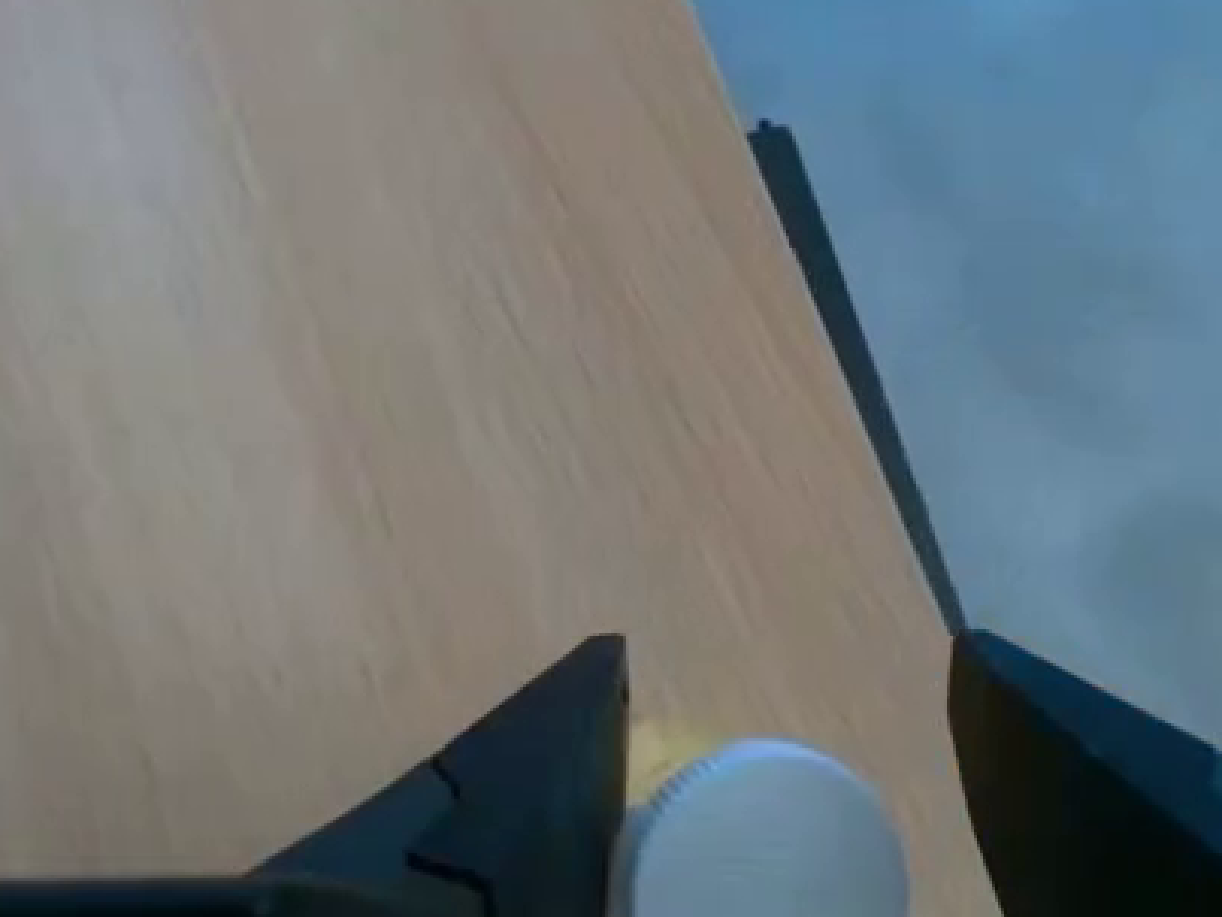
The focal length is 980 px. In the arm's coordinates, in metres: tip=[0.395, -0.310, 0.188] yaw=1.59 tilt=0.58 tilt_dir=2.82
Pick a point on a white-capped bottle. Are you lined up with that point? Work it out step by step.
White-capped bottle: pixel (766, 888)
Spot straight below the gripper: (718, 675)
Error right in the picture ≈ -0.009 m, after correcting for the viewing angle (in raw pixels, the point is right of the landing spot)
Error up in the picture ≈ -0.019 m
Picture right, in the arm's axes = (cos(yaw), sin(yaw)) = (cos(1.59), sin(1.59)) = (-0.019, 1.000)
Picture up, in the arm's axes = (-sin(yaw), cos(yaw)) = (-1.000, -0.019)
Move = error right * picture right + error up * picture up = -0.009 * (-0.019, 1.000) + (-0.019) * (-1.000, -0.019) = (0.019, -0.009) m
Goal = tip + move = (0.395, -0.310) + (0.019, -0.009) = (0.414, -0.319) m
Distance to move = sqrt(0.019^2 + (-0.009)^2) = 0.021 m
Lined up (within 0.02 m)? 0.021 >= 0.02, so no
